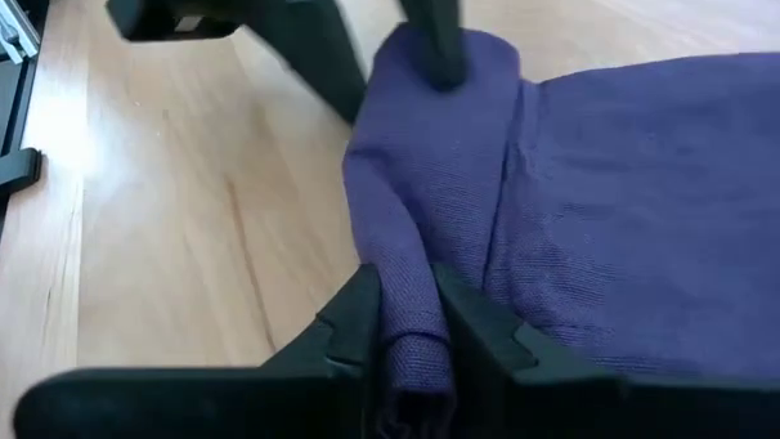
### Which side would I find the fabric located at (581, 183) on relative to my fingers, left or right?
Right

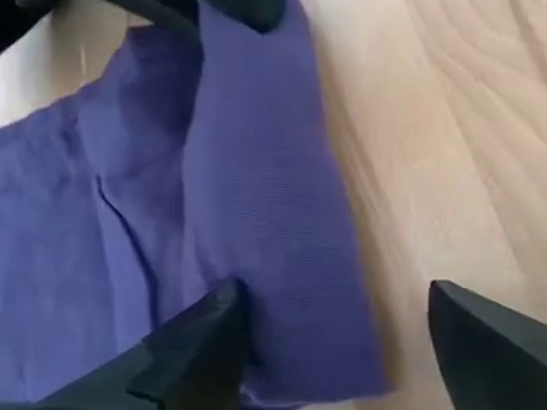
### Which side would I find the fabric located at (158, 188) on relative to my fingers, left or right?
Left

